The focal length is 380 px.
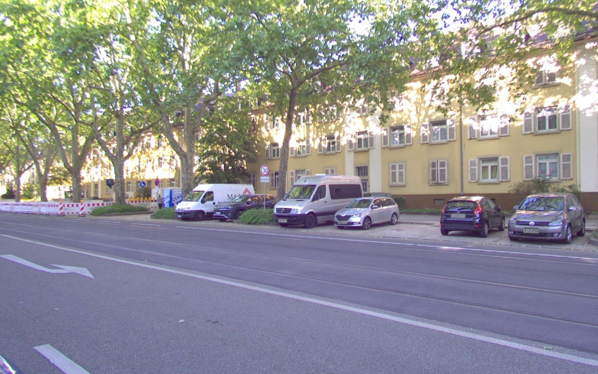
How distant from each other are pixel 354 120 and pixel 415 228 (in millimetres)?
16396

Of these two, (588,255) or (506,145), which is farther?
(506,145)

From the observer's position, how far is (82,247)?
1190 cm

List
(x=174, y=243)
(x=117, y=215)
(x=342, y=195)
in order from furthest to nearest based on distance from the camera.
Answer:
(x=117, y=215)
(x=342, y=195)
(x=174, y=243)

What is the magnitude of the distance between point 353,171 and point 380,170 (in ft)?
8.10

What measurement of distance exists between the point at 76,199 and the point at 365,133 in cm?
3120

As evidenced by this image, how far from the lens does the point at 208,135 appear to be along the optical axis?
39.8 m

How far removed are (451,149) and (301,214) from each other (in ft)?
47.8

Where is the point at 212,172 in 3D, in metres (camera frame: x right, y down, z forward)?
(-8.29, -1.34, 37.75)

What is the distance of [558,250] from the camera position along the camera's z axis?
32.7ft

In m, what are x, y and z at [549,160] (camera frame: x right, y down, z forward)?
(15.60, -1.63, 23.06)

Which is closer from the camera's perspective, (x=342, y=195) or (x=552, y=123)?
(x=342, y=195)

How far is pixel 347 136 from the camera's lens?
32.9m

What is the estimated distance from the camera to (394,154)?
30.0 meters

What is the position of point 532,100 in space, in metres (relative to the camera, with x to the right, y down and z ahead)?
(14.88, -5.36, 23.57)

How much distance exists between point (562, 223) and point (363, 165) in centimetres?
2068

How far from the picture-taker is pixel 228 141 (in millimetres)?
38236

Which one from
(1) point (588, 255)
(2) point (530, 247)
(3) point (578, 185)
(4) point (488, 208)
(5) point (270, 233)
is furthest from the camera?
(3) point (578, 185)

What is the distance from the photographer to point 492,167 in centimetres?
2563

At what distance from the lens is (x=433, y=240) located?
1360 cm

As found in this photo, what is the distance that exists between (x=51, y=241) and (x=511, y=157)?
25.1 m

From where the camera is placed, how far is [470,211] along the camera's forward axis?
535 inches

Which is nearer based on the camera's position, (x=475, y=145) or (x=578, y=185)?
(x=578, y=185)
